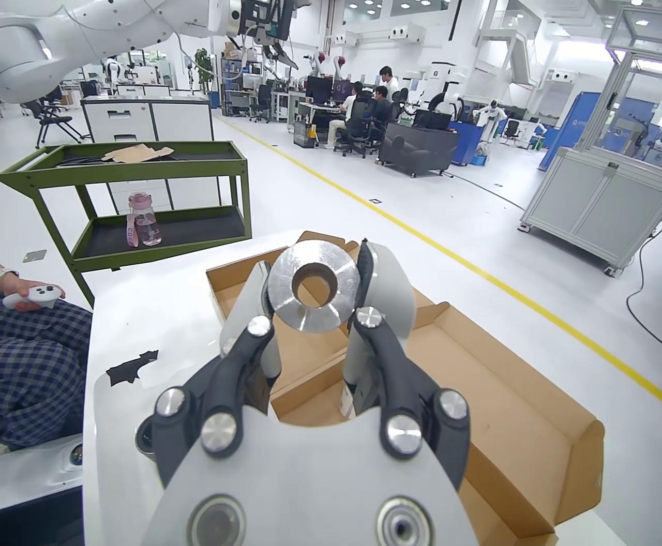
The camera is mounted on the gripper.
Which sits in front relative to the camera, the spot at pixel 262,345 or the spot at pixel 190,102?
spot at pixel 262,345
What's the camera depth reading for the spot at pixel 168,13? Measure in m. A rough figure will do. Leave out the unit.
0.4
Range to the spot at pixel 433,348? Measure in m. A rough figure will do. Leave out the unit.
0.5
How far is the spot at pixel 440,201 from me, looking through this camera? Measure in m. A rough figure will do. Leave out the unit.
3.0
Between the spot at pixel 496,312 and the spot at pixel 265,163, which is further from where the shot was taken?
spot at pixel 265,163
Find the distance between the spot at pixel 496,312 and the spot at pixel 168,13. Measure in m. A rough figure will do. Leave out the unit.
1.9
